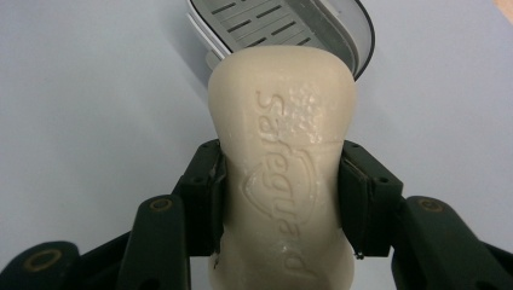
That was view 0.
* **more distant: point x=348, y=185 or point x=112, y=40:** Point x=112, y=40.
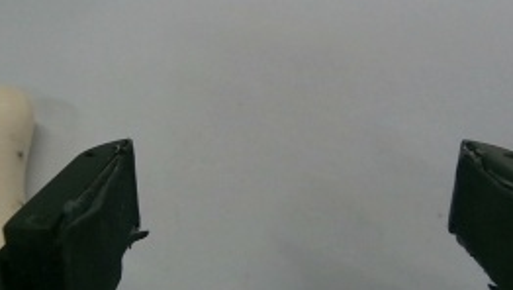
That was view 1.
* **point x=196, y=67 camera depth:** 7.8 in.
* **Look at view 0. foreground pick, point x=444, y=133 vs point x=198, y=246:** Point x=198, y=246.
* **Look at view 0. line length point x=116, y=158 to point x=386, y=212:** 7.2 in.
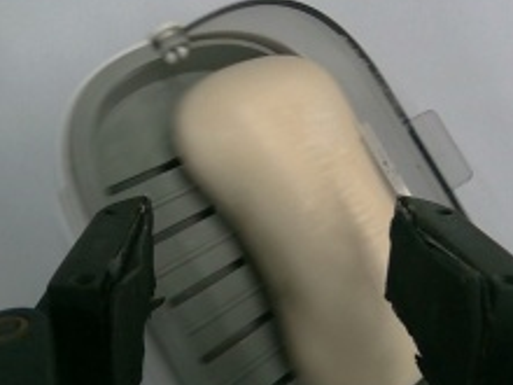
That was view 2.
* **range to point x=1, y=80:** 6.9 in.
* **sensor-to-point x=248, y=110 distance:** 5.5 in.
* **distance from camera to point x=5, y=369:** 2.2 in.
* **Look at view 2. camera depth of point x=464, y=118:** 8.0 in.
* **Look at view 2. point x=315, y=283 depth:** 4.9 in.
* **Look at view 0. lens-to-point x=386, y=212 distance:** 2.7 in.
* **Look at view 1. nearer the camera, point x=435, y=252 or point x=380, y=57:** Point x=435, y=252.
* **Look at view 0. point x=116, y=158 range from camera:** 7.5 in.
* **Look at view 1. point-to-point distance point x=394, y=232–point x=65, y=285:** 4.8 in.
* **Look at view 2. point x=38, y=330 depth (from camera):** 2.5 in.
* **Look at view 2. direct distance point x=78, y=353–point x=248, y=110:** 3.4 in.
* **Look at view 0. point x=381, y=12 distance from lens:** 9.1 in.
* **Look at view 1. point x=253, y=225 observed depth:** 6.2 in.
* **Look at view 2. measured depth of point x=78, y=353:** 2.7 in.
